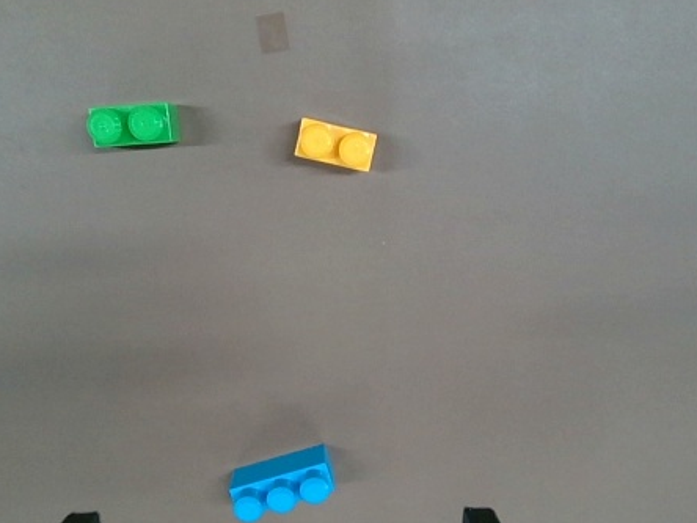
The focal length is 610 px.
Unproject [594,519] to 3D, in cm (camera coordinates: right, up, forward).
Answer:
(25.5, -26.8, 62.8)

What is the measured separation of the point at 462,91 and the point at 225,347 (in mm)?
310

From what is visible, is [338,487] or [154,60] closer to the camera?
[154,60]

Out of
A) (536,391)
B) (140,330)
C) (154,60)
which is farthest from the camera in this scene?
(536,391)

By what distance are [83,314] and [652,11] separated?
1.839ft

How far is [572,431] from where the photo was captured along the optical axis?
60.5cm

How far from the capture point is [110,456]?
1.874ft

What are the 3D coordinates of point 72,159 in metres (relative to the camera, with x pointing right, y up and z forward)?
(-0.237, 0.087, 0.515)

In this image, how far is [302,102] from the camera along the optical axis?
20.57 inches

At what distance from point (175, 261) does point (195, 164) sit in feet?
0.29

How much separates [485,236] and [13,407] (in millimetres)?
469

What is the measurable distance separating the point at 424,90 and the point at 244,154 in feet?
0.54

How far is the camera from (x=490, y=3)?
20.43 inches

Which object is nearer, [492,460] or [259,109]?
[259,109]

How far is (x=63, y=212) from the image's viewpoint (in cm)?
52.3

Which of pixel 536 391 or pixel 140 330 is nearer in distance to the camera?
pixel 140 330

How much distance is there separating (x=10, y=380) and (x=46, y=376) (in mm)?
34

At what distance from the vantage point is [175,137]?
490 mm

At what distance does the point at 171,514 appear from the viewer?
0.59 metres

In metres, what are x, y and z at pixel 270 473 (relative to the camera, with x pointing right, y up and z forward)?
(-0.074, -0.200, 0.563)

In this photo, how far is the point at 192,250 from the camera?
539mm

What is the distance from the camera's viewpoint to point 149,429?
56.9 cm

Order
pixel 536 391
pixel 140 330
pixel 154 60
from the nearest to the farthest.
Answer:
pixel 154 60 < pixel 140 330 < pixel 536 391
